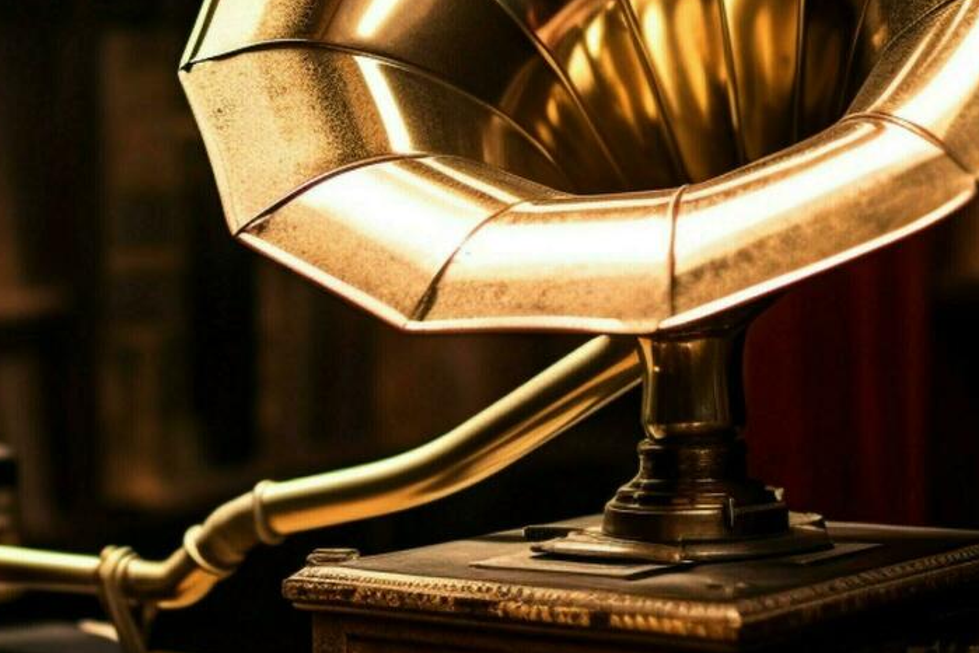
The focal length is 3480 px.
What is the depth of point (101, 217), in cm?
187.5
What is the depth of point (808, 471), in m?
1.573
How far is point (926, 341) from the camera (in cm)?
154.3
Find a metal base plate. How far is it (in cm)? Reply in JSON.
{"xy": [678, 550], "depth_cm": 122.1}
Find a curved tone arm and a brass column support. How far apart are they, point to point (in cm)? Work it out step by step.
Curved tone arm: pixel (299, 498), depth ≈ 137.7 cm
Brass column support: pixel (693, 465), depth ≈ 124.7 cm
Offset in the image plane ≈ 14.0 cm
Depth offset = 137.7 − 124.7 = 13.0 cm
Total distance = √(offset in the image plane² + depth offset²) = √(14.0² + 13.0²) = 19.1 cm
